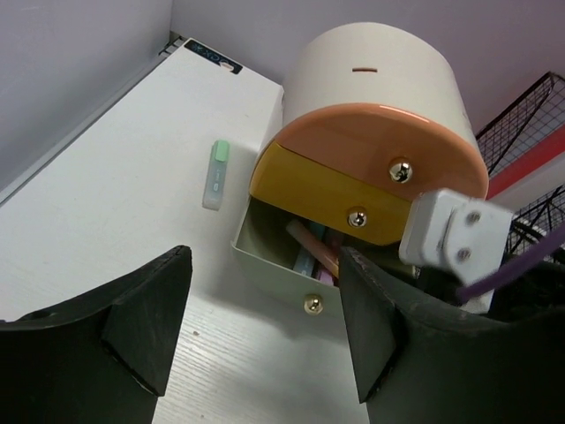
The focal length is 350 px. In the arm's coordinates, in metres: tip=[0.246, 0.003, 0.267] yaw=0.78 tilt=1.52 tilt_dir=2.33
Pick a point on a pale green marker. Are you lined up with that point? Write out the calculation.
Pale green marker: at (221, 149)
Spot straight below the gripper: (174, 374)
Gap right in the picture: about 0.010 m
Gap up in the picture: about 0.303 m
Picture right, in the arm's axes = (cos(yaw), sin(yaw)) = (cos(0.78), sin(0.78)) = (0.711, 0.703)
Picture up, in the arm's axes = (-sin(yaw), cos(yaw)) = (-0.703, 0.711)
Move = gap right * picture right + gap up * picture up = 0.010 * (0.711, 0.703) + 0.303 * (-0.703, 0.711) = (-0.206, 0.222) m
Target = tip + move = (0.246, 0.003) + (-0.206, 0.222) = (0.040, 0.225) m
Length of the move = sqrt((-0.206)^2 + 0.222^2) = 0.303 m
Lined up (within 0.02 m)? 0.303 >= 0.02, so no
